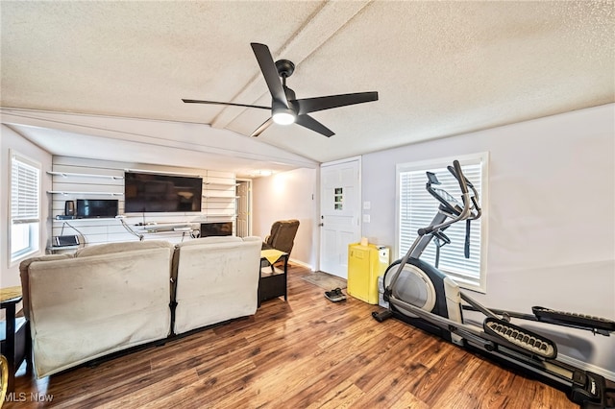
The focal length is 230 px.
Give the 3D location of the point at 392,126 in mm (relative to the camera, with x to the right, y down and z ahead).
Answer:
(1008, -928, 2719)

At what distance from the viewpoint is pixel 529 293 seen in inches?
87.3

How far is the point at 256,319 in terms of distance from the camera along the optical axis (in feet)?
8.93

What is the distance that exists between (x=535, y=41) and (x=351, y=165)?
2.79 m

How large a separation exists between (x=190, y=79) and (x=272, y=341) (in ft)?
8.52

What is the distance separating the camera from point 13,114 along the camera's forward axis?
7.46ft

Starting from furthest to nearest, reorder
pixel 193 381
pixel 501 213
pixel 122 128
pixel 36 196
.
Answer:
pixel 36 196 > pixel 122 128 > pixel 501 213 > pixel 193 381

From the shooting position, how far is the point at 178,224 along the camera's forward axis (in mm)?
5043

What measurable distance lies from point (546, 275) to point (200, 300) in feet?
10.9

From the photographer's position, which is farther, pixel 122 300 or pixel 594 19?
pixel 122 300

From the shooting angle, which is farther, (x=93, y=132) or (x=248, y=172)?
(x=248, y=172)

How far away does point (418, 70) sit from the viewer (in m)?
1.78

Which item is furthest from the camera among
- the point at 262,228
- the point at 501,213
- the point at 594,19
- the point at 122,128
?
the point at 262,228

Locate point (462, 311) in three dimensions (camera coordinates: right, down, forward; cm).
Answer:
(165, 114, 244)

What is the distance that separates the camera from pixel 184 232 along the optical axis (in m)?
5.14

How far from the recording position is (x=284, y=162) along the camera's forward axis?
14.0 feet

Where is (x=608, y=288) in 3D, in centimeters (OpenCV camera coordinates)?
(241, 67, 183)

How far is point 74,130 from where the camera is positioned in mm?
2654

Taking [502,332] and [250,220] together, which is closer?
[502,332]

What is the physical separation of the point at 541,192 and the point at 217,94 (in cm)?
327

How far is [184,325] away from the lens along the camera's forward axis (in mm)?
2285

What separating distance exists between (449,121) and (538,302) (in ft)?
6.41

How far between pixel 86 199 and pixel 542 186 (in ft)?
21.4
